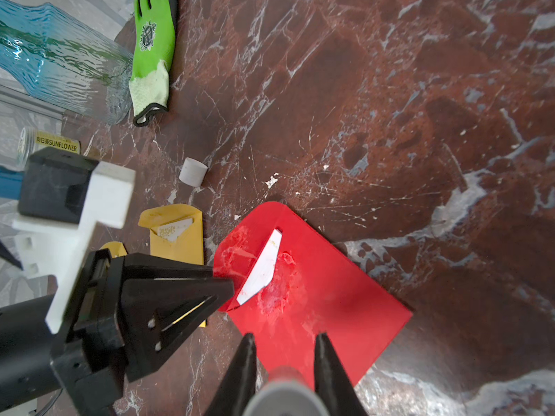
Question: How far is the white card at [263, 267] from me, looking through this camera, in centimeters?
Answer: 19.6 centimeters

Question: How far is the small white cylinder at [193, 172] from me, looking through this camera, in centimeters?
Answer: 25.0 centimeters

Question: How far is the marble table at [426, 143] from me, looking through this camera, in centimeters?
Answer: 14.1 centimeters

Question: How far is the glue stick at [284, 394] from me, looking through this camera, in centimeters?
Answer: 6.6 centimeters

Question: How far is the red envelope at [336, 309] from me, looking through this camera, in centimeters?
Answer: 16.1 centimeters

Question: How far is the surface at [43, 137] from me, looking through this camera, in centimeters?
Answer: 50.4 centimeters

